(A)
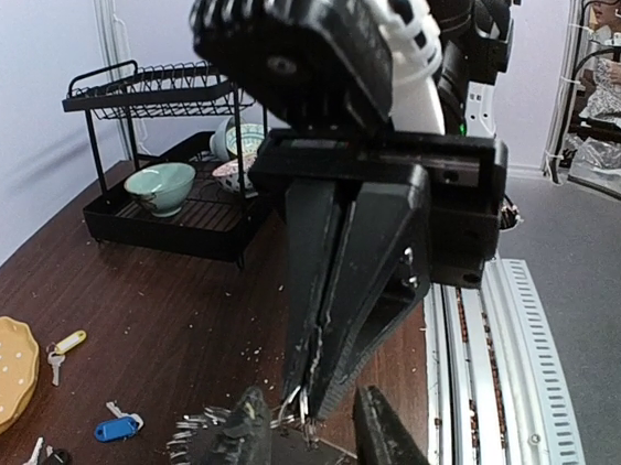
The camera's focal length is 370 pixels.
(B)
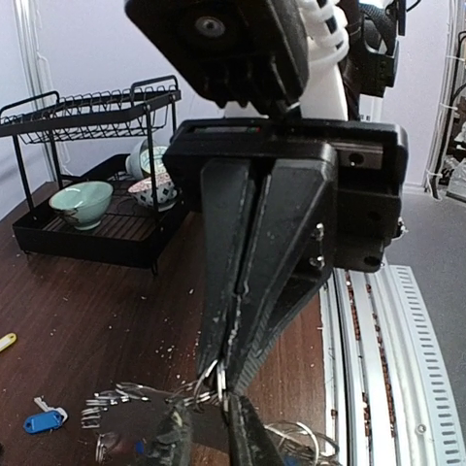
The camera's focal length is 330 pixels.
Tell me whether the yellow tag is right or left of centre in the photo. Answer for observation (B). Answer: Left
